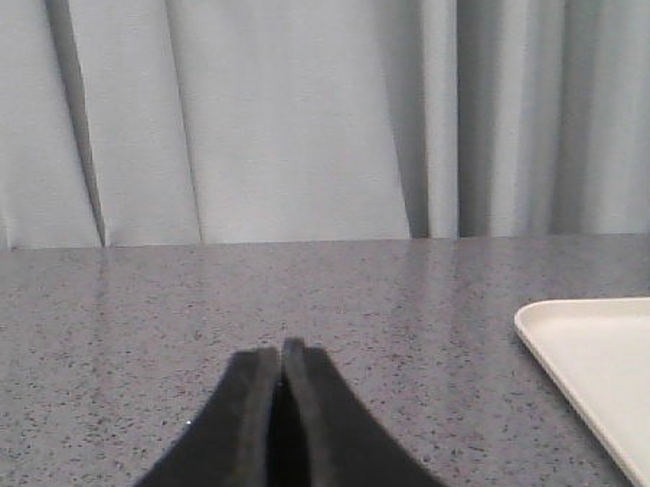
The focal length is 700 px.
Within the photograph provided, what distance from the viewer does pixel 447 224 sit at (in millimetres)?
659

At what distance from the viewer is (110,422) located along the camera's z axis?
1.119 ft

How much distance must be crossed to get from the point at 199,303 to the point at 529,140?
34.0cm

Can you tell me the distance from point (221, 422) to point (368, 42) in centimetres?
54.7

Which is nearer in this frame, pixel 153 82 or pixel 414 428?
pixel 414 428

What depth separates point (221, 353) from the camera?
0.416 metres

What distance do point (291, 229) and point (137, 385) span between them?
0.958 feet

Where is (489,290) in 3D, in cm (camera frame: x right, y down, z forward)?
(11.7, 3.3, 51.4)

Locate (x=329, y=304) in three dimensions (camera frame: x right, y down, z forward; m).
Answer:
(0.003, 0.042, 0.491)

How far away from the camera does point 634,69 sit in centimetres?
62.2

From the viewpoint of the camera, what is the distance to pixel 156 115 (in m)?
0.600

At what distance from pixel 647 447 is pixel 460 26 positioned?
0.418 metres

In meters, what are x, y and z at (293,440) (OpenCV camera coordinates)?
(-0.005, 0.028, 0.100)

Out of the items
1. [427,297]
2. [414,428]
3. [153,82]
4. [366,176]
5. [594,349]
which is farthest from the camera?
[366,176]

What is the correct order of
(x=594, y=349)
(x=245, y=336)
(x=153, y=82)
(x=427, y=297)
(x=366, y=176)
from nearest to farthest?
(x=594, y=349)
(x=245, y=336)
(x=427, y=297)
(x=153, y=82)
(x=366, y=176)

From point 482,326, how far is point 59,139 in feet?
1.277

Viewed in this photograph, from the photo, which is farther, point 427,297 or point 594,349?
point 427,297

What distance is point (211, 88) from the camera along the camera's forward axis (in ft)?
2.020

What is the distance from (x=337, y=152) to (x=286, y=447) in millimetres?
530

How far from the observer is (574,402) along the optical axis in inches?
13.24

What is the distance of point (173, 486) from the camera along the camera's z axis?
75 mm

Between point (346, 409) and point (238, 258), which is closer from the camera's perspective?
point (346, 409)

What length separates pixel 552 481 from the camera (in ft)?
0.972
